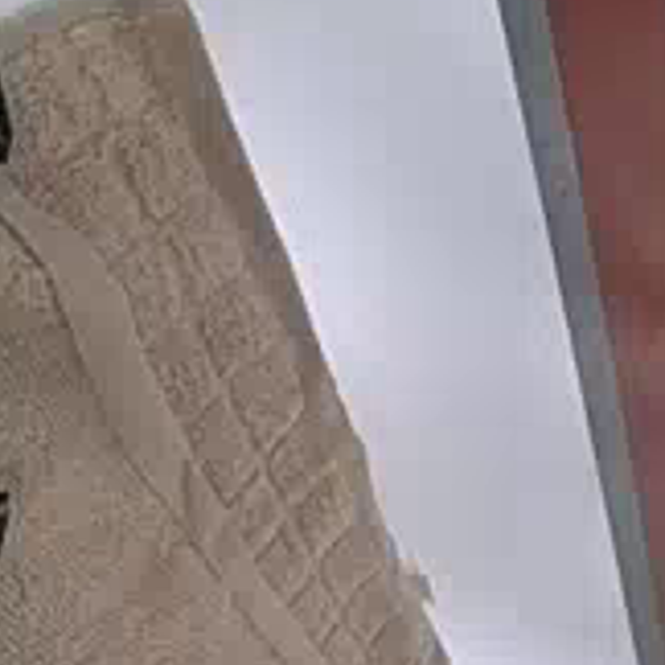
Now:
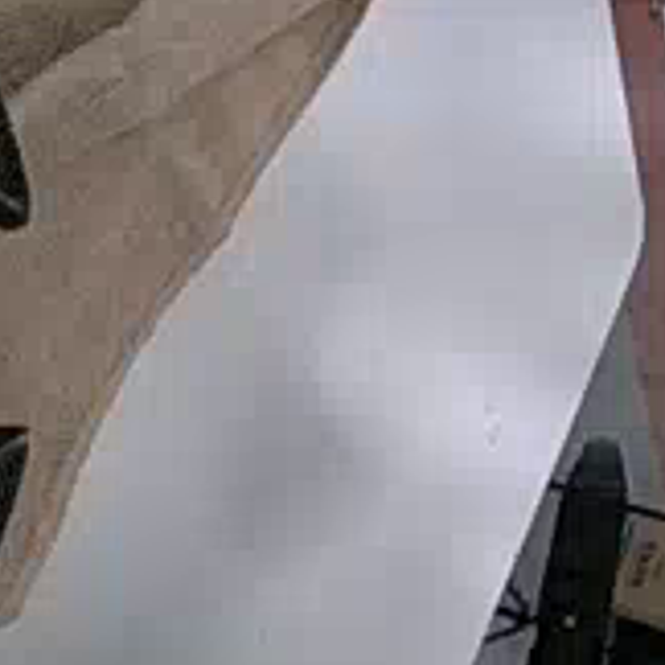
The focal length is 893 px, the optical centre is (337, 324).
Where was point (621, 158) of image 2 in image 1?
out of view
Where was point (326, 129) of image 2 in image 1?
out of view
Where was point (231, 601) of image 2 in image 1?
out of view
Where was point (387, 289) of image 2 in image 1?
out of view
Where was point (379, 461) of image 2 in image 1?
out of view
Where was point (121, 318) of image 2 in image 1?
out of view
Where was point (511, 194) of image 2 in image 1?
out of view
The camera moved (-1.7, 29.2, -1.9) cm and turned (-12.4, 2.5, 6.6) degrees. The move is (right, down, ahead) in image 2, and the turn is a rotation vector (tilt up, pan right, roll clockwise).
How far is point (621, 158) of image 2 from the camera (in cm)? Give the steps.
Match in image 1: out of view, so can't triangulate
Depth by eye ≈ 77.6 cm
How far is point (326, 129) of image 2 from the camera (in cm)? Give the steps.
Match in image 1: out of view, so can't triangulate
Depth by eye ≈ 40.9 cm
